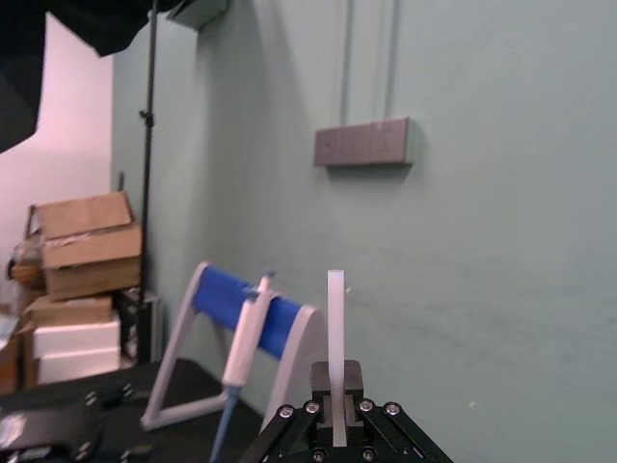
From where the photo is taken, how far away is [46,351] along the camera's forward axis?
1.515 metres

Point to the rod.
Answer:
(335, 309)

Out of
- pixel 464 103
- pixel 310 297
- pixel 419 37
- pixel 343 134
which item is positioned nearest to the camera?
pixel 464 103

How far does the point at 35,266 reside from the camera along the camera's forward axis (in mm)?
1887

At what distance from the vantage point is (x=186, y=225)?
60.79 inches

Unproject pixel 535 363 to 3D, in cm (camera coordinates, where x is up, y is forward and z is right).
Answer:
(-19.9, 59.5, 35.3)

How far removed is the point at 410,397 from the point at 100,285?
59.90 inches

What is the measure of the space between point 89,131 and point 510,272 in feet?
8.401

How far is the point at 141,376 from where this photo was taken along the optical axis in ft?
2.593

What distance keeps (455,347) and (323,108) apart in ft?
2.086

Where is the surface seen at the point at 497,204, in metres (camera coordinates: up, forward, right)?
(0.056, 0.642, 0.315)

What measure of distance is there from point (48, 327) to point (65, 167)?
118.2 centimetres

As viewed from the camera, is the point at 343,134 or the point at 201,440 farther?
the point at 343,134

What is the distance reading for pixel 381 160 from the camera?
77.5cm

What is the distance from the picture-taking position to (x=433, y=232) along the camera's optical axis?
0.730 metres

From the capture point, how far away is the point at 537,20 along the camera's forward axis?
1.964ft

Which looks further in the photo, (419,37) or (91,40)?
(91,40)

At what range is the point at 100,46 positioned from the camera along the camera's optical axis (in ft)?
4.004
